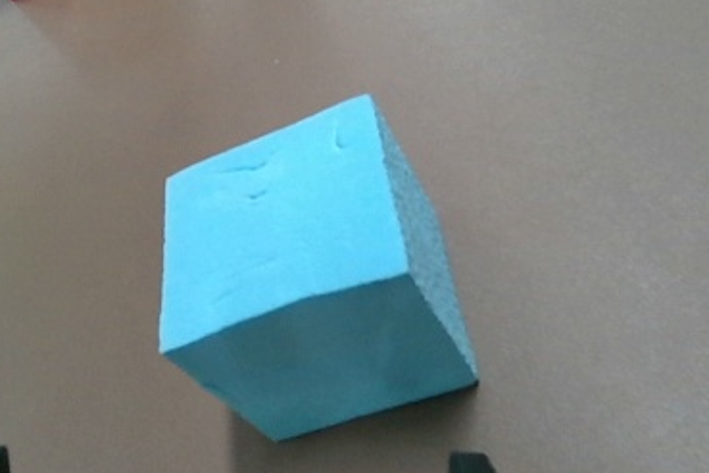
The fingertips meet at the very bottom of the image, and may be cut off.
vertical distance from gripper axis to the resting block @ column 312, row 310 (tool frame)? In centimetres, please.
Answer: up: 3.3 centimeters
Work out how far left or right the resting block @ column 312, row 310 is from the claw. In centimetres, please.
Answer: right: 1.7 centimeters
